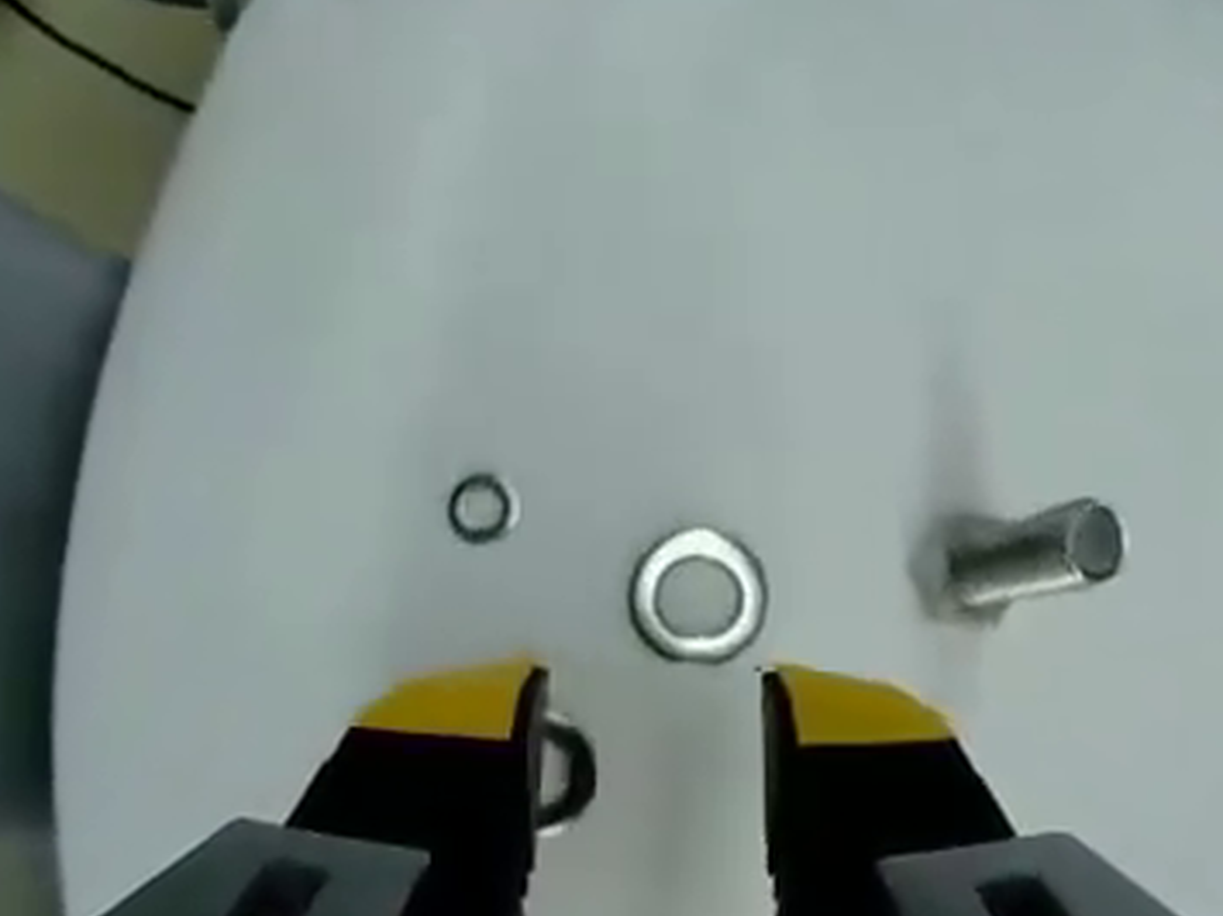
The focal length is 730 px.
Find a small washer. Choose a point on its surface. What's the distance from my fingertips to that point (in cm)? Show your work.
Where the fingertips would meet: pixel (643, 688), depth ~ 12.5 cm
Small washer: pixel (690, 545), depth ~ 18.2 cm
Forward = object depth - fingertip depth = 18.2 - 12.5 = 5.7 cm
Right of the fingertips ~ 1.4 cm
Down from the fingertips ~ -1.3 cm
Straight-line distance = sqrt(forward**2 + right**2 + down**2) = sqrt(5.7**2 + 1.4**2 + (-1.3)**2) = 6.0 cm
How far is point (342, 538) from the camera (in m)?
0.182
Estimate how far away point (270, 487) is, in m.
0.187
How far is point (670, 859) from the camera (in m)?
0.153
